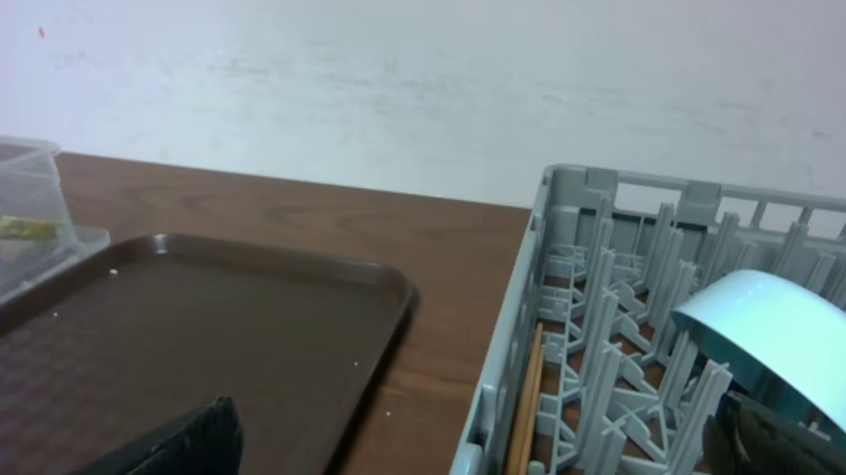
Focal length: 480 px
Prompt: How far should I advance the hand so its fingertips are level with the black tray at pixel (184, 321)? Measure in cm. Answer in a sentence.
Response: Ignoring sideways offset, the black tray is ahead of the fingertips along the gripper's pointing direction by 25.3 centimeters.

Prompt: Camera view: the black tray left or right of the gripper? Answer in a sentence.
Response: With respect to the fingers, the black tray is located on the left.

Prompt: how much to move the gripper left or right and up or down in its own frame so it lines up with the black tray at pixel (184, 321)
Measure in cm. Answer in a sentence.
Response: To center the black tray at pixel (184, 321) on the tool axis, the gripper moves 22.8 centimeters left and 13.0 centimeters down.

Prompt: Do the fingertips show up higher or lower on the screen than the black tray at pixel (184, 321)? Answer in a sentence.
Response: In the picture, the fingertips appear lower than the black tray at pixel (184, 321).

